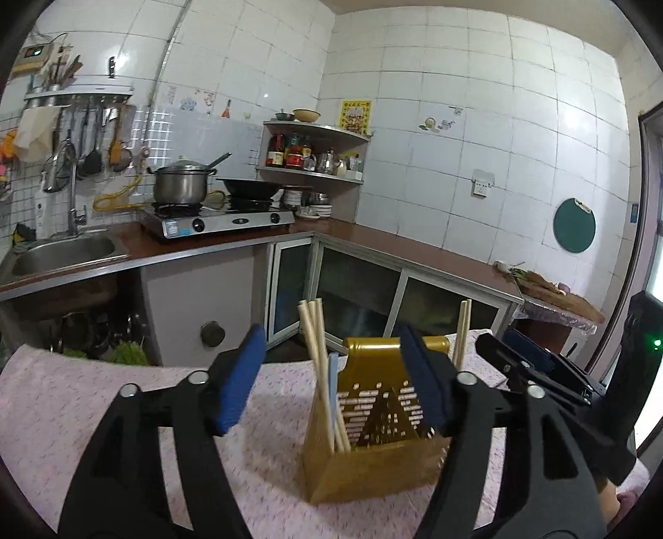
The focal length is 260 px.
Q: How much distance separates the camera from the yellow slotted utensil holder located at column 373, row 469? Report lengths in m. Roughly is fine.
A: 0.15
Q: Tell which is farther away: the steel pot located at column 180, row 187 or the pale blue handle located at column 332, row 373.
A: steel pot
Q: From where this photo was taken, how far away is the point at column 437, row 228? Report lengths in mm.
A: 1582
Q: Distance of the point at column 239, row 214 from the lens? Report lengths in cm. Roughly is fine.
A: 103
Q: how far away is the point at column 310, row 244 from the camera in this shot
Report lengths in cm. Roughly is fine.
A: 141
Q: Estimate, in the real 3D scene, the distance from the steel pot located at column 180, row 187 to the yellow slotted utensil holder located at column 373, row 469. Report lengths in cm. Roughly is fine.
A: 105
